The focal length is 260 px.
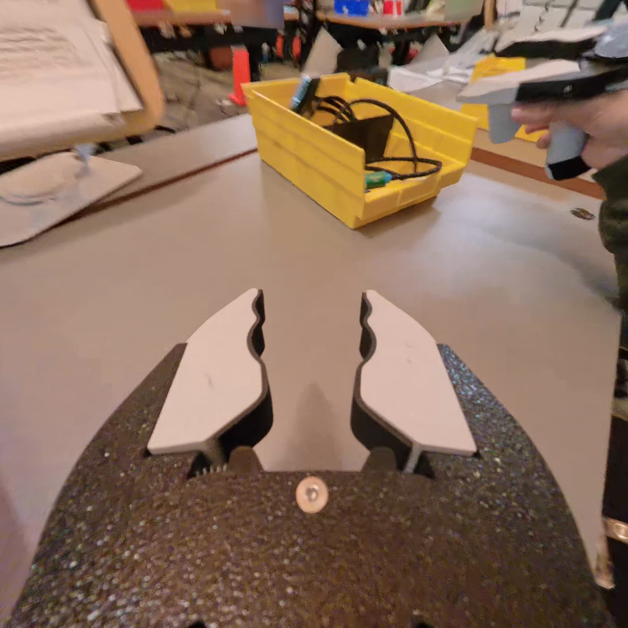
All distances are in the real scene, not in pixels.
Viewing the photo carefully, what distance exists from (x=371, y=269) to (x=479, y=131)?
54.1 cm

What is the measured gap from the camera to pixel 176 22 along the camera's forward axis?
124.2cm

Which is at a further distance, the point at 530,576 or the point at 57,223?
the point at 57,223

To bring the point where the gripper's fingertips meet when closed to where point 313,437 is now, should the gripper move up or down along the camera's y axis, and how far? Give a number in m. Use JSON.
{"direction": "down", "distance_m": 0.102}

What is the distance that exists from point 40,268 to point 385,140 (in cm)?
51.9

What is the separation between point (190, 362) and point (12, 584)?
19.0 cm

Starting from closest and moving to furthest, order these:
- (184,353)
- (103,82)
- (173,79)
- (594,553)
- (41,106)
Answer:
(184,353), (594,553), (41,106), (103,82), (173,79)

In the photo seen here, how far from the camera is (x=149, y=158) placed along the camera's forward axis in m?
0.463

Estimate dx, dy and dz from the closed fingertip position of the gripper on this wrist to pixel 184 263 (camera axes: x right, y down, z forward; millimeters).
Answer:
(-148, -48, 161)

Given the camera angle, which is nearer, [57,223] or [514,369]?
[514,369]

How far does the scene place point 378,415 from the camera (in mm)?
68

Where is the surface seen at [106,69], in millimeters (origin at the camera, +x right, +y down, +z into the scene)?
(-226, -267, 287)

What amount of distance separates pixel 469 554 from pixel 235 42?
2252 millimetres

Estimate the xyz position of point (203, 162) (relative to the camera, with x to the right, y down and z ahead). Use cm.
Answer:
(-19.4, -26.8, 46.4)

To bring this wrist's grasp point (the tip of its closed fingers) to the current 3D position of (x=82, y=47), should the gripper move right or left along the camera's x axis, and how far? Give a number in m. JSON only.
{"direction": "left", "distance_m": 0.240}

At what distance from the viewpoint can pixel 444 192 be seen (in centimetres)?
43.5

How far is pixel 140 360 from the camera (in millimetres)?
227

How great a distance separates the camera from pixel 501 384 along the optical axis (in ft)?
0.747

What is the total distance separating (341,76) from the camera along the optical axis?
477 mm

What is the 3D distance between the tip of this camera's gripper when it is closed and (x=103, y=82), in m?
0.363

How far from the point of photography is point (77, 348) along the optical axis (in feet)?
0.758

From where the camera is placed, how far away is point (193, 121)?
2491mm

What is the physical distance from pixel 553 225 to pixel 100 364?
0.584 meters

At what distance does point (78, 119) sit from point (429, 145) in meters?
0.452

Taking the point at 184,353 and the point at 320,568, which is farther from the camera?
the point at 184,353

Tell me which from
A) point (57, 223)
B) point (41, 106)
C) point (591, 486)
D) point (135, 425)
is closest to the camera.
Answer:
point (135, 425)

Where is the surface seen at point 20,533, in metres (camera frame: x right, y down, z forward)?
(-0.173, 0.129, 0.155)
